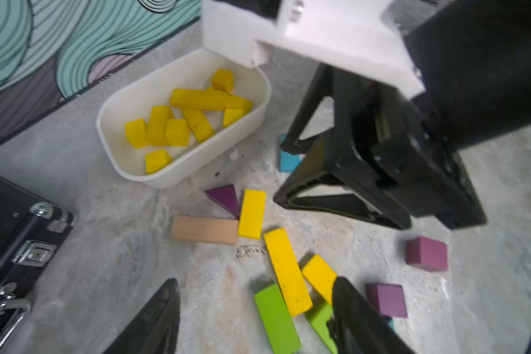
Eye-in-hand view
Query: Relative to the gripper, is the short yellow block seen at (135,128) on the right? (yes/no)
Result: no
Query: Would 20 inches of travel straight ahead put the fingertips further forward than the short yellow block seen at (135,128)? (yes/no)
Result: yes
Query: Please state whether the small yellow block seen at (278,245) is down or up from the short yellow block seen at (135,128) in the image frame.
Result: down
